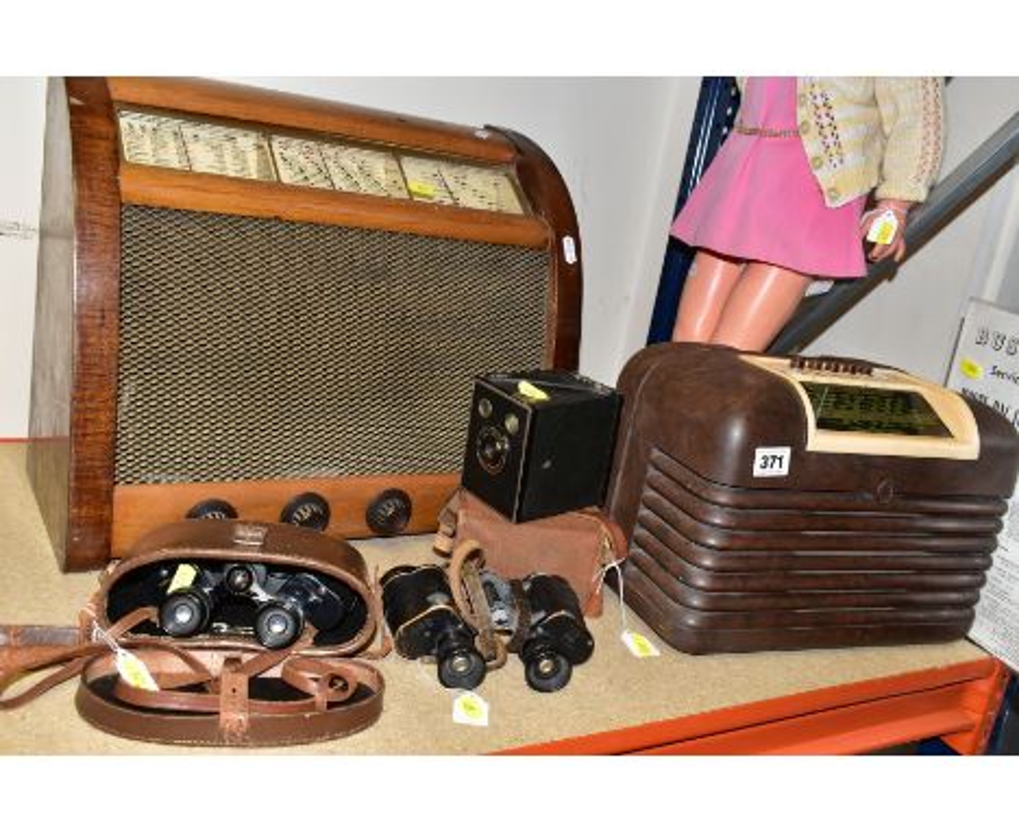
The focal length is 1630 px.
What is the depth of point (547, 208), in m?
1.60
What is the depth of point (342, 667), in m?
1.32
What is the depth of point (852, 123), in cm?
163.1
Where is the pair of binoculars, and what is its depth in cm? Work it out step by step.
Location: (456, 639)
Opposite edges: (384, 608), (593, 643)
Size in pixels = √((593 − 384)² + (643 − 608)²) = 212 px
Physical size ≈ 18.0 cm
Distance = focal length × physical size / size in pixels = 1630 × 18.0 / 212 = 138.4 cm
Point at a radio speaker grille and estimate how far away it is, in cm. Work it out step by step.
Location: (308, 345)
Opposite edges: (120, 362), (547, 327)
Size in pixels = √((547 − 120)² + (362 − 327)²) = 428 px
Physical size ≈ 38.6 cm
Distance = focal length × physical size / size in pixels = 1630 × 38.6 / 428 = 147.0 cm
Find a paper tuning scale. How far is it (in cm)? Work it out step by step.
Location: (314, 162)
Opposite edges: (123, 136), (519, 197)
Size in pixels = √((519 − 123)² + (197 − 136)²) = 401 px
Physical size ≈ 36.8 cm
Distance = focal length × physical size / size in pixels = 1630 × 36.8 / 401 = 149.6 cm
